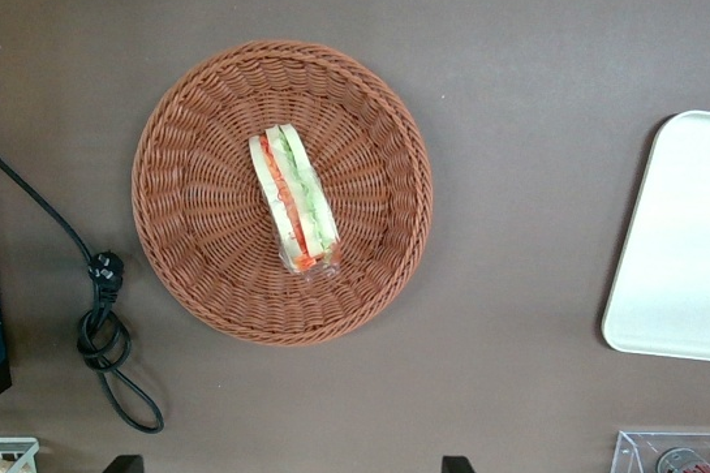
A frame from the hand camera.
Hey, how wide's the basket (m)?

0.290 meters

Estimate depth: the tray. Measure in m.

0.554 meters

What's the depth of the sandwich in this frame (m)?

0.452 meters

